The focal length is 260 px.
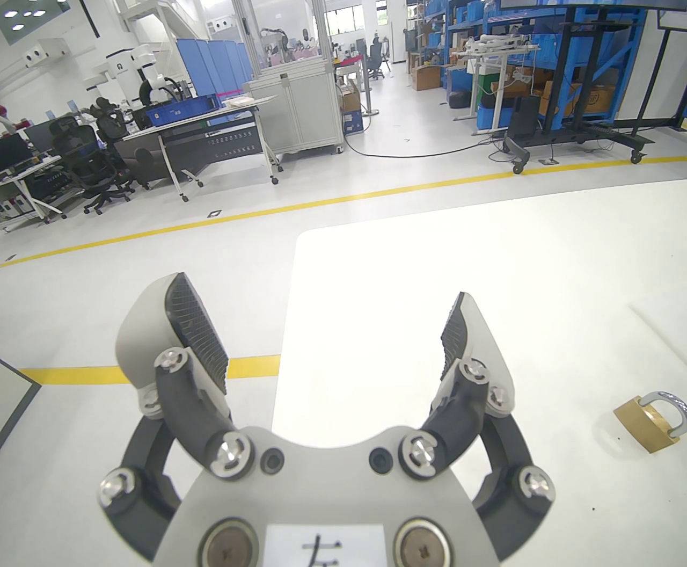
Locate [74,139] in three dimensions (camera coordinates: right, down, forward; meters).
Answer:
(-3.151, -1.767, 2.854)

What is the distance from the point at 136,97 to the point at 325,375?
4025mm

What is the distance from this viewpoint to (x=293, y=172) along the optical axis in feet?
8.874

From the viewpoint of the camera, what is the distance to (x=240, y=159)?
3.349 meters

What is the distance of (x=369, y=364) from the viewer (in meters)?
0.303

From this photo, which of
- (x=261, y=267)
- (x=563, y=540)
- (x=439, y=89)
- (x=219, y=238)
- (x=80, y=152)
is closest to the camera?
(x=563, y=540)

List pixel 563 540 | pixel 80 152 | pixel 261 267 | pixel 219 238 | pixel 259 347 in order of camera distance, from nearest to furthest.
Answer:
1. pixel 563 540
2. pixel 259 347
3. pixel 261 267
4. pixel 219 238
5. pixel 80 152

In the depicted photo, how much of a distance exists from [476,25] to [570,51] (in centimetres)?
199.5

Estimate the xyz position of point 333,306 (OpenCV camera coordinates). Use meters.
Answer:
(0.000, 0.032, 0.372)

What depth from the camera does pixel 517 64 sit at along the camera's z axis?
2299mm

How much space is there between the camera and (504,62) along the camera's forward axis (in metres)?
2.138

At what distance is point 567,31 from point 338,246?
97.38 inches

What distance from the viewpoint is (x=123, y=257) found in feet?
6.789

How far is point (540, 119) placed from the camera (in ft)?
6.864

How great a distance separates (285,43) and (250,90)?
0.579 m

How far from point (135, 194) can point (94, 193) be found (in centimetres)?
52.4

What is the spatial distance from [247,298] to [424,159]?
6.670 ft

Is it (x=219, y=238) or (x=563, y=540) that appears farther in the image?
(x=219, y=238)

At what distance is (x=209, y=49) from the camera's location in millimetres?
3760

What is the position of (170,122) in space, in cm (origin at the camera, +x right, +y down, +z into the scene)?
(-149.5, -148.4, 225.7)

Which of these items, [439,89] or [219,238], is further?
[439,89]

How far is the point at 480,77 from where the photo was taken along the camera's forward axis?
9.026 feet

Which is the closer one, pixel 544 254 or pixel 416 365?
pixel 416 365
